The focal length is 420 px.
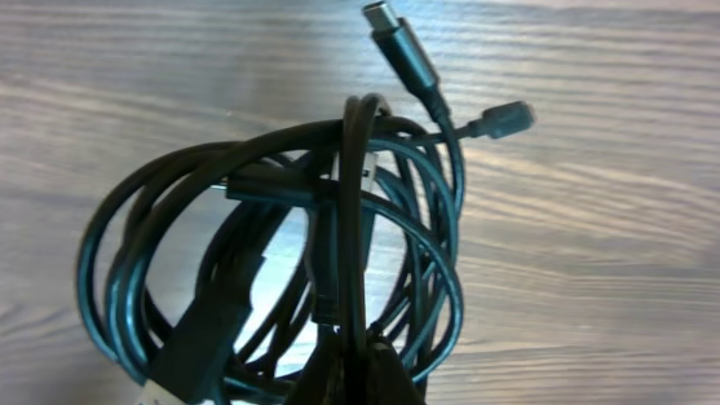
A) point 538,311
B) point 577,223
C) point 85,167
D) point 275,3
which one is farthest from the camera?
point 538,311

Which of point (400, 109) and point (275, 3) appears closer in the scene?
point (275, 3)

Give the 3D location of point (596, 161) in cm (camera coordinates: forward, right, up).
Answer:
(31.0, 17.6, 3.1)

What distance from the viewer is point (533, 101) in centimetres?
28.8

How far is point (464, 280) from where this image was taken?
1.106 feet

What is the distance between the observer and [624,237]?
1.108 ft

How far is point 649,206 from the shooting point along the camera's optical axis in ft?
1.079

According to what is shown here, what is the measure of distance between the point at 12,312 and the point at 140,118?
182 mm

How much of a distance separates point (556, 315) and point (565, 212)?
0.097m

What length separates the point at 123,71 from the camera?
0.835 feet

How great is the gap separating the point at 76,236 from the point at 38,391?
149 mm

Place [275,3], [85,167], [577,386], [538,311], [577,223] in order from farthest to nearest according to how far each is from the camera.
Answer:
1. [577,386]
2. [538,311]
3. [577,223]
4. [85,167]
5. [275,3]

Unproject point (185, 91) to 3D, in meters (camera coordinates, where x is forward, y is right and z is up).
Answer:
(0.262, -0.109, 0.069)

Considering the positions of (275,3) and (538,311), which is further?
(538,311)

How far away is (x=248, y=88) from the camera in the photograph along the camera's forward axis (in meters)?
0.266

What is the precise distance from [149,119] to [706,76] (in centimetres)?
38.2

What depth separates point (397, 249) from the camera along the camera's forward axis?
12.61 inches

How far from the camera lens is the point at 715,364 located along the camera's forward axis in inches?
15.93

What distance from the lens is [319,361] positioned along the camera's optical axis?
0.078m

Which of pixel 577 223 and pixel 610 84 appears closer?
pixel 610 84

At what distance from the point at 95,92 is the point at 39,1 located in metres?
0.053

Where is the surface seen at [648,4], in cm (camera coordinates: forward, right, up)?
(27.2, 18.8, 12.9)

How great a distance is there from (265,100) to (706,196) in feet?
1.143
